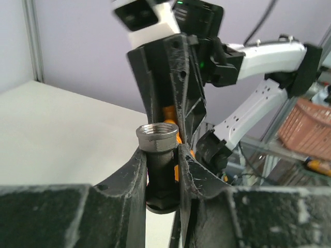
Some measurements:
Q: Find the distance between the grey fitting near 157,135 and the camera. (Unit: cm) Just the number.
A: 11.2
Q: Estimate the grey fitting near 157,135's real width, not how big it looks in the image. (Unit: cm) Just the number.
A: 2.2
